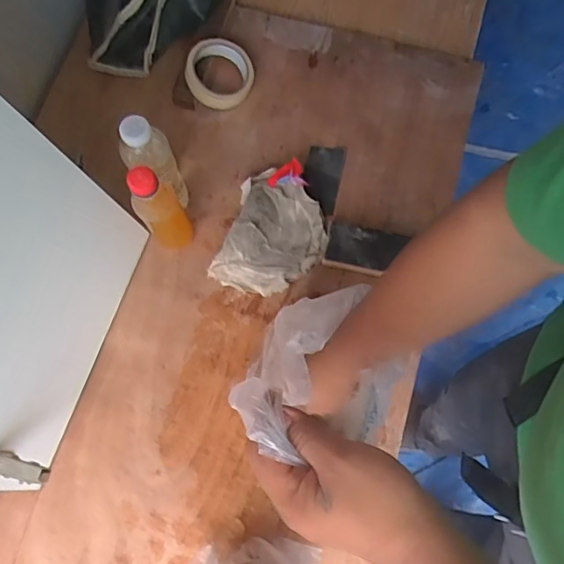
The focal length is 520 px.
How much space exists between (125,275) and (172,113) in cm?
26.2

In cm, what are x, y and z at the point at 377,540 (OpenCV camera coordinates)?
(5.4, 14.6, 29.7)

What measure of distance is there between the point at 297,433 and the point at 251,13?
0.71m

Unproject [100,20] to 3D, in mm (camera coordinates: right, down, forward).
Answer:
(-263, -379, 761)

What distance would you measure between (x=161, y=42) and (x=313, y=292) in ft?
1.45

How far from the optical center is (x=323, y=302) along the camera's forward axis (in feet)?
1.76

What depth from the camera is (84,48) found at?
789 millimetres

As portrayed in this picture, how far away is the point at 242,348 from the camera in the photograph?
26.57 inches

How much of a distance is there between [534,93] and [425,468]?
3.409 ft

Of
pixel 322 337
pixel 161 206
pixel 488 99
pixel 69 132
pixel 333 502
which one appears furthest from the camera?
pixel 488 99

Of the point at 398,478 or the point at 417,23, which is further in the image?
the point at 417,23

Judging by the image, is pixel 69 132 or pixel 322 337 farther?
pixel 69 132

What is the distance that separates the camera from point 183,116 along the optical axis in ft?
2.55

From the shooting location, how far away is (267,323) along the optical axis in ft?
2.22

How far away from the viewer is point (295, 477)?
32.5cm

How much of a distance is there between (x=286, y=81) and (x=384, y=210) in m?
0.25

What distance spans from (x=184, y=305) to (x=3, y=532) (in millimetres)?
338

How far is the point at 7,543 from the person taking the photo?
23.91 inches

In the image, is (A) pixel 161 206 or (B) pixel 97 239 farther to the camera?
(B) pixel 97 239

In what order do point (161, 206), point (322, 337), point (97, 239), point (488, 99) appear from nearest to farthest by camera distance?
point (322, 337), point (161, 206), point (97, 239), point (488, 99)

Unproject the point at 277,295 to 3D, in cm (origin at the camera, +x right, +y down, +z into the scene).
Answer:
(-0.6, 1.8, 68.9)

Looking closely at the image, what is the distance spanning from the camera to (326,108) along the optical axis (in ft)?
2.50

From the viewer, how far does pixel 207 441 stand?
2.089 ft
